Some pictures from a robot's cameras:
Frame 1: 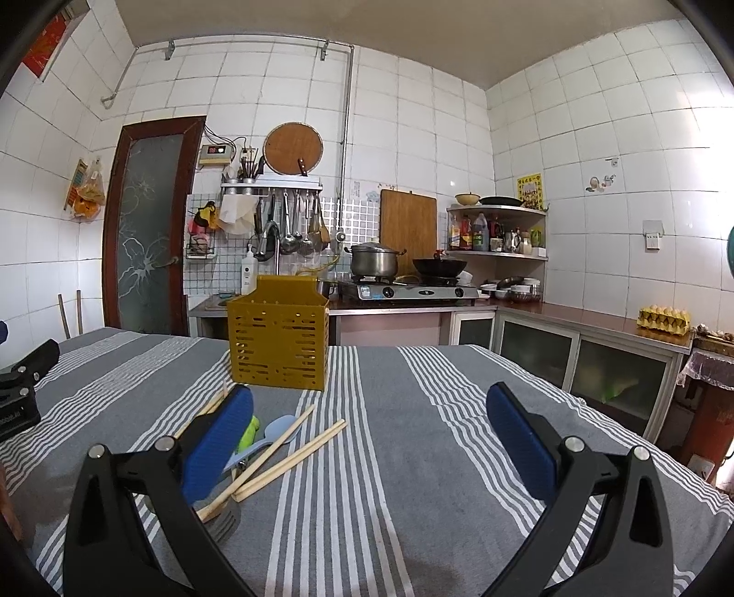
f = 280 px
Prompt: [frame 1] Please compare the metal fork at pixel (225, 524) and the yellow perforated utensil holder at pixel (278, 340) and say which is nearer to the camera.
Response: The metal fork

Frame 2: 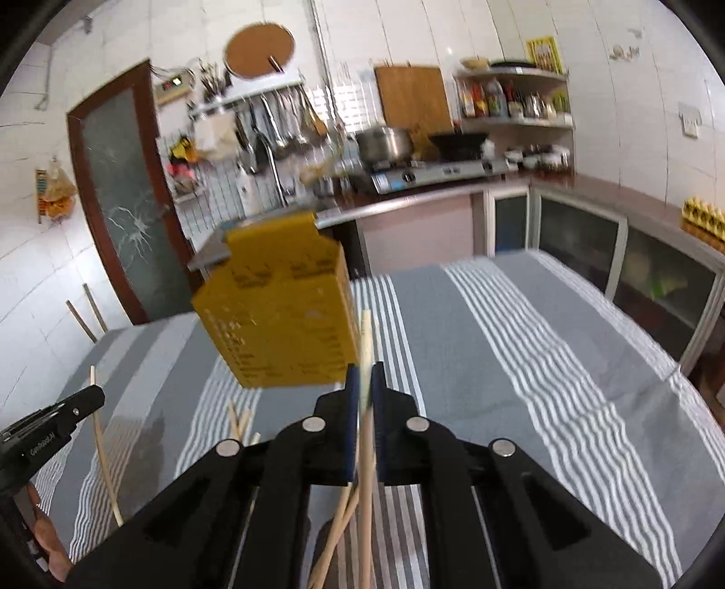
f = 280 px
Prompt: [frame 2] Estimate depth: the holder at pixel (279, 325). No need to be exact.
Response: 25 cm

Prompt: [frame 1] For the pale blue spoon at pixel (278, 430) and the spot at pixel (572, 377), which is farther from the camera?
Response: The spot at pixel (572, 377)

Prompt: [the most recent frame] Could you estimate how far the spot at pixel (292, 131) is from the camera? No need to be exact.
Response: 117 cm

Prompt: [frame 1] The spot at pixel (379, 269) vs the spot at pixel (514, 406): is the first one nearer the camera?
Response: Nope

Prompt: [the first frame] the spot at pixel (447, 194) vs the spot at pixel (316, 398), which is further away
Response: The spot at pixel (447, 194)

